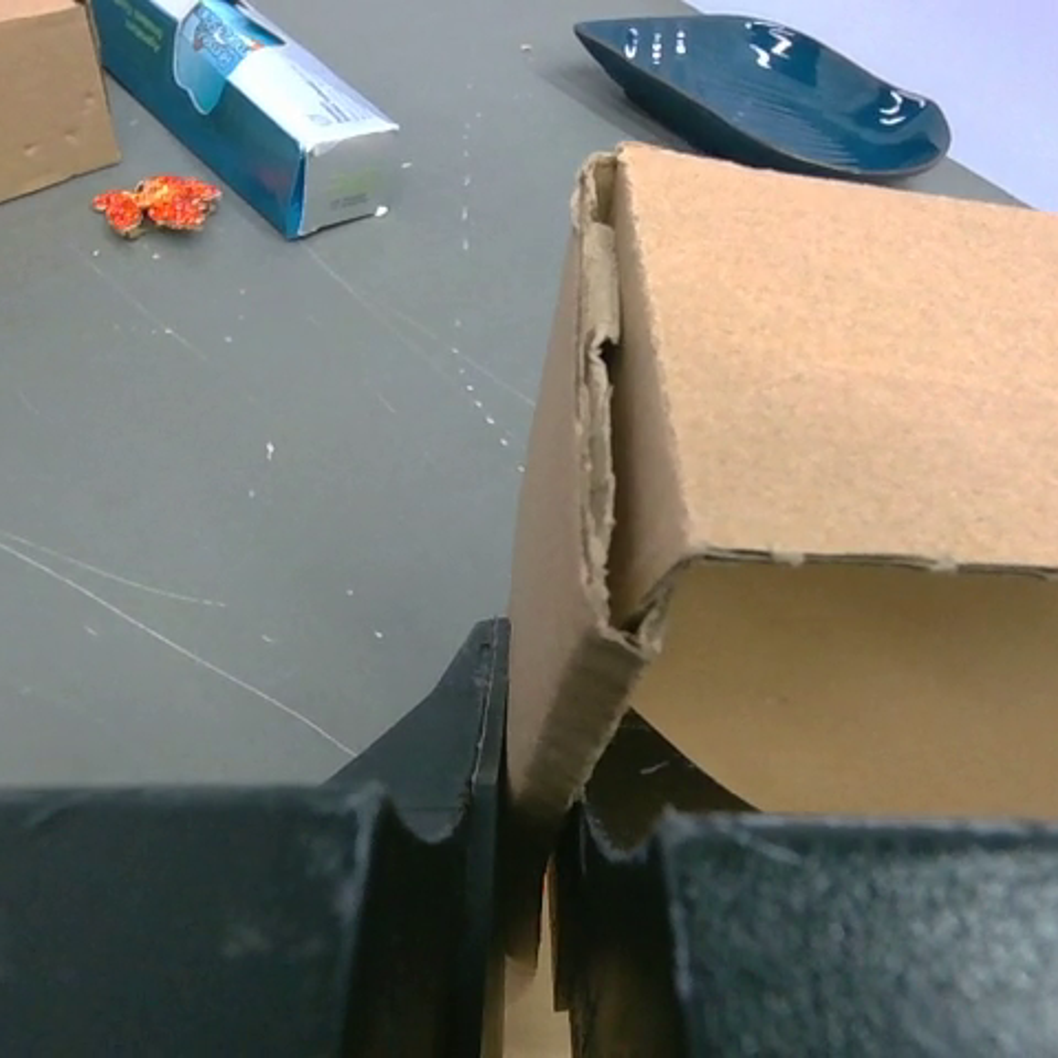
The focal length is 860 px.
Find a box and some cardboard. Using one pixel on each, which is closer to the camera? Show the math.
Box: at (250, 100), depth ≈ 33.7 cm
Cardboard: at (867, 519), depth ≈ 5.8 cm
Compare the depths: 5.8 < 33.7
Closer: cardboard
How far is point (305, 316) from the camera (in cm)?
32.6
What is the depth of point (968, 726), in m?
0.165
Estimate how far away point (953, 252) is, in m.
0.085
